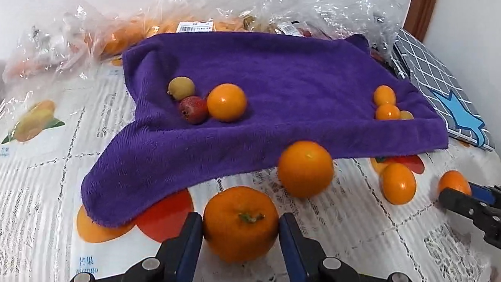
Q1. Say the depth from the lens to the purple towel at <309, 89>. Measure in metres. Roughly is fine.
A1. The camera is 0.27 metres from the purple towel at <309, 89>.

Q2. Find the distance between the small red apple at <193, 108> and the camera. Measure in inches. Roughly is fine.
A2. That's 7 inches.

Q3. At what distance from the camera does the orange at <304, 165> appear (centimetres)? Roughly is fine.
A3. Around 15 centimetres.

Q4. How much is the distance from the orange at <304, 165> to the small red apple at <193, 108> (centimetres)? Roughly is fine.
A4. Somewhere around 10 centimetres.

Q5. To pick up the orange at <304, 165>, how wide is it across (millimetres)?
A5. About 38 millimetres, judging by the image.

